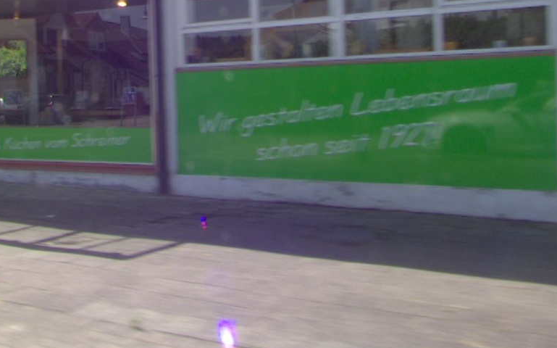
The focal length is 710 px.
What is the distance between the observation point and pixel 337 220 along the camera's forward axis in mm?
7292

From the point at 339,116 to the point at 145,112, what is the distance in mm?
3282

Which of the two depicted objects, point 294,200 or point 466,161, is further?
point 294,200

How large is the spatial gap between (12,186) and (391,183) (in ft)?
16.9

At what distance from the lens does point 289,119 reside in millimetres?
8141

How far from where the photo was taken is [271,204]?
826 cm

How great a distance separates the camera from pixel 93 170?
30.7 feet

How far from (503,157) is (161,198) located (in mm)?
3814

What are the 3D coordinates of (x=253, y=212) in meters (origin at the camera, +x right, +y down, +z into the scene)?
(-0.29, 0.40, 7.86)

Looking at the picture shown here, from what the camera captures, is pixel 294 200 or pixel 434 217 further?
pixel 294 200

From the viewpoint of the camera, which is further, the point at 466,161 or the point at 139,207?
the point at 139,207

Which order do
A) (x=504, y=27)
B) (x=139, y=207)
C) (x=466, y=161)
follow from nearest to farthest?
(x=466, y=161)
(x=139, y=207)
(x=504, y=27)

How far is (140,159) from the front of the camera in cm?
905

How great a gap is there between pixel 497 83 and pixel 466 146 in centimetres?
65

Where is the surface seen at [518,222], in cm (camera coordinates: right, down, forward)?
(223, 41, 726)

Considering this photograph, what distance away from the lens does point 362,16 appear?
778cm

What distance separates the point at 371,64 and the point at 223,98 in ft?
5.94

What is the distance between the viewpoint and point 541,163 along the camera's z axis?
23.5ft

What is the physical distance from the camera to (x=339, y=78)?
7825 mm

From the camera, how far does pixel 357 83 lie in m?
7.77

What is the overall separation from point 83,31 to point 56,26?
1.00 m

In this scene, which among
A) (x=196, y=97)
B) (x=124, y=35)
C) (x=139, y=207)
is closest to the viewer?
(x=139, y=207)

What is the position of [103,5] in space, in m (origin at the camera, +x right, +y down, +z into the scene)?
(-3.03, -2.81, 11.95)
